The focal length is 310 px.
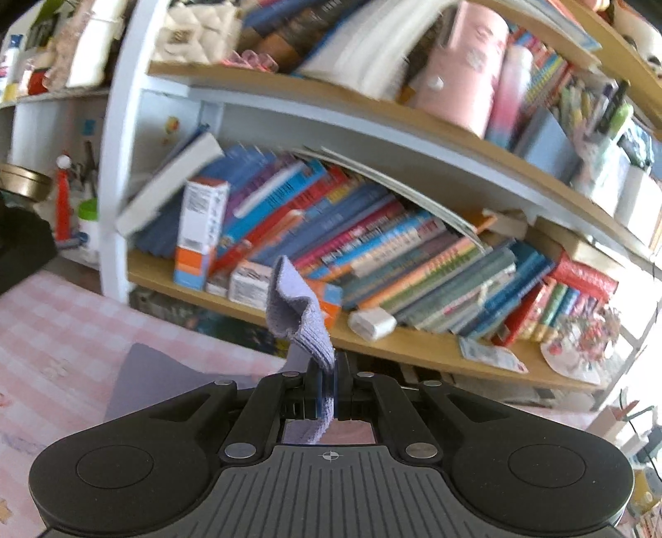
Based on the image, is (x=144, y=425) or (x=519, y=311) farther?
(x=519, y=311)

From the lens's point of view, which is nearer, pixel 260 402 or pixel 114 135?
pixel 260 402

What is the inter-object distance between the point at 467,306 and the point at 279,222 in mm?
304

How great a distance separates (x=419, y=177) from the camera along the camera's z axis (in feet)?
1.738

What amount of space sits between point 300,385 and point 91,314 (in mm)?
385

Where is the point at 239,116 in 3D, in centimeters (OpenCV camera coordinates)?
(-18.2, -33.2, 52.0)

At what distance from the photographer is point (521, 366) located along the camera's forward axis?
0.424 meters

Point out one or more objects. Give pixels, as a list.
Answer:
- lavender sleeve cuff (298, 315)

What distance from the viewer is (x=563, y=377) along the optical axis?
442 mm

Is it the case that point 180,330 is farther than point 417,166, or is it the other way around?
point 417,166

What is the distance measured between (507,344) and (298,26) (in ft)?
1.887

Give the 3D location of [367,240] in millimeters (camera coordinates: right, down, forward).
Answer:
(46, -60, 401)

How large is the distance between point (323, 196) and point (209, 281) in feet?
0.619

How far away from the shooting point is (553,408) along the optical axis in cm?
42.6

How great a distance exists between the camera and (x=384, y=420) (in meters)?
0.072

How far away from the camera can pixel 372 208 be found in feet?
1.274

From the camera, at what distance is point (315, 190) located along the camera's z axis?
1.279ft

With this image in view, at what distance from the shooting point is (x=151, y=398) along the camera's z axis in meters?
0.250
